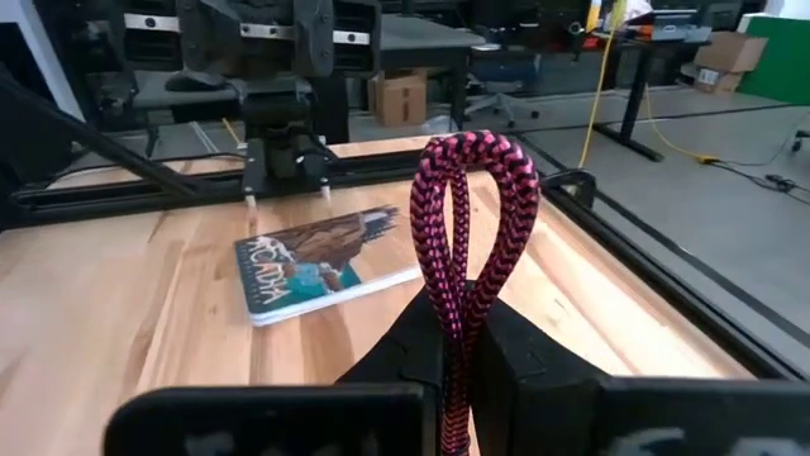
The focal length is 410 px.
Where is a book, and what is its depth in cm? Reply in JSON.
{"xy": [313, 265], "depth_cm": 44.8}
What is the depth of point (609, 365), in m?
0.346
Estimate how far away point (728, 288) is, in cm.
150.9
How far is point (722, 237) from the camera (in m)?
1.966
